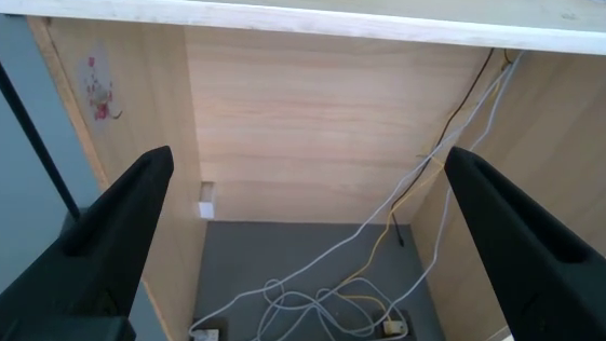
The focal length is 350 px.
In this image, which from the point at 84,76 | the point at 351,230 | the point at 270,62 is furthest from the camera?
the point at 351,230

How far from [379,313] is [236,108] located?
2.442 ft

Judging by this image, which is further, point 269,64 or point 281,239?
point 281,239

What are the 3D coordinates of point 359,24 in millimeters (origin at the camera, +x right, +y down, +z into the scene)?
(39, -102, 256)

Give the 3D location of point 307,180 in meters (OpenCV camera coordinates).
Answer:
(0.015, 0.032, 1.127)

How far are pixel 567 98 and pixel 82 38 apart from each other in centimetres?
80.5

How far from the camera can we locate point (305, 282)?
115.2 cm

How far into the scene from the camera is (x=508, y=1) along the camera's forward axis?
32.4 centimetres

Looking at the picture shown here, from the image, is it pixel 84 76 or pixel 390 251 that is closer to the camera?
pixel 84 76

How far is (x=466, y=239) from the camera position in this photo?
1.013m

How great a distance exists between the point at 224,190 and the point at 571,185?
33.90 inches

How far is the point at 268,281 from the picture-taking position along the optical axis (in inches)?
44.90

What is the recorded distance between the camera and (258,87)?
87.2 centimetres

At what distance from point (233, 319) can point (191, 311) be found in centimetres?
12.6

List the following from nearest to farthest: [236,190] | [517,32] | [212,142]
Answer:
[517,32] < [212,142] < [236,190]

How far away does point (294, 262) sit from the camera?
118.7cm

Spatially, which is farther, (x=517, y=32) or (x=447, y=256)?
(x=447, y=256)

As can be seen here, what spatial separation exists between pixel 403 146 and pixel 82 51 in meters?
0.881

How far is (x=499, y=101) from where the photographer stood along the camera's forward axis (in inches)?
34.97

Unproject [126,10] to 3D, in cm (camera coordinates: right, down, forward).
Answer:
(-11.8, -10.8, 23.8)

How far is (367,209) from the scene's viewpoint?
4.138ft

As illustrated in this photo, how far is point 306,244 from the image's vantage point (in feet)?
4.041

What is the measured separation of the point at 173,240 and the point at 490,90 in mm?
810
